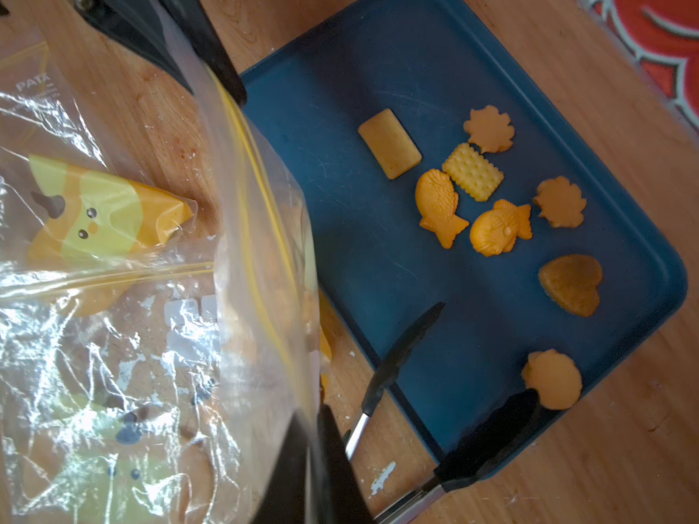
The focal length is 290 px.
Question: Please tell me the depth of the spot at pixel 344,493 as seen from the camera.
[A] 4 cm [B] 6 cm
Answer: [B] 6 cm

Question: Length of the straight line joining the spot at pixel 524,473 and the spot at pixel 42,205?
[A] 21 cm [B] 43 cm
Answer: [B] 43 cm

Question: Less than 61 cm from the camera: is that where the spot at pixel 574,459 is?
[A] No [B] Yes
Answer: [B] Yes

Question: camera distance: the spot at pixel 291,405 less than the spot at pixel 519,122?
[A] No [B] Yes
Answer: [B] Yes

